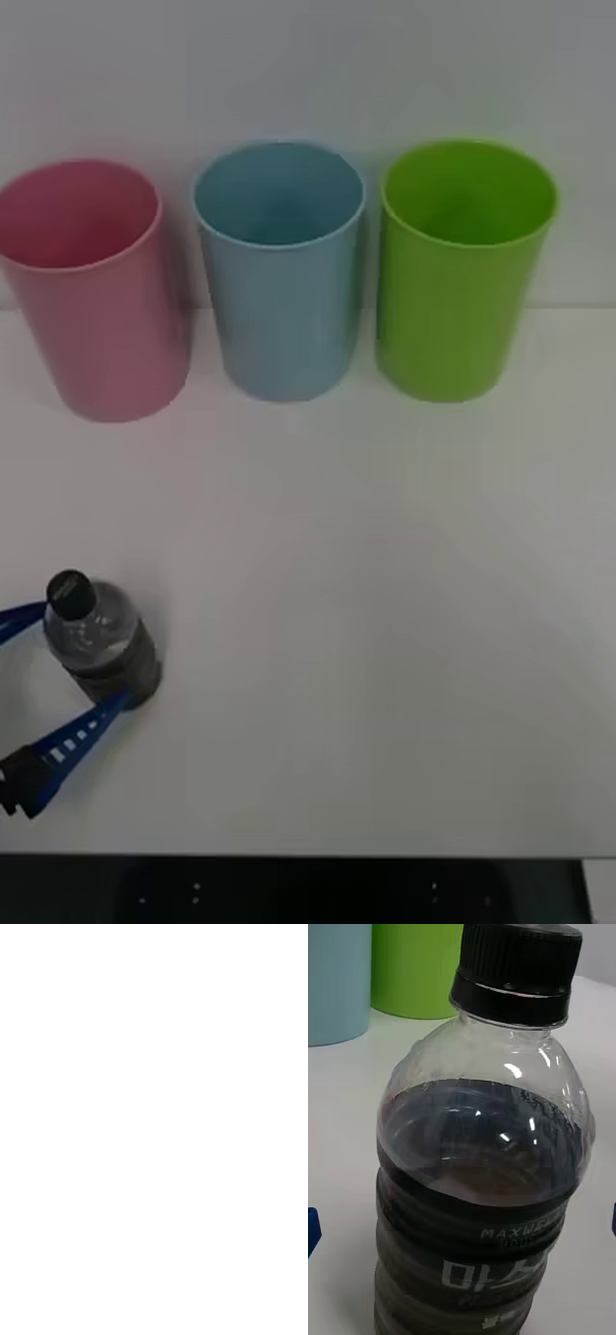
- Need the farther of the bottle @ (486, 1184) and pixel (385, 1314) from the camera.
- Given the bottle @ (486, 1184) and pixel (385, 1314), the farther one from the lens is pixel (385, 1314).
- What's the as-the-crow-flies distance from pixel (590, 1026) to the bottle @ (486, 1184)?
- The bottle @ (486, 1184) lies at a distance from pixel (590, 1026) of about 55.5 cm.
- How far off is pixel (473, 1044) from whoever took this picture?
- The camera's distance to pixel (473, 1044) comes out to 10.0 cm.
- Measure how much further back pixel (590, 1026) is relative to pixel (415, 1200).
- Along the viewing axis, pixel (590, 1026) lies beyond pixel (415, 1200) by 48.1 cm.
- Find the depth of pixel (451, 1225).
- The camera sees pixel (451, 1225) at a depth of 11.0 cm.
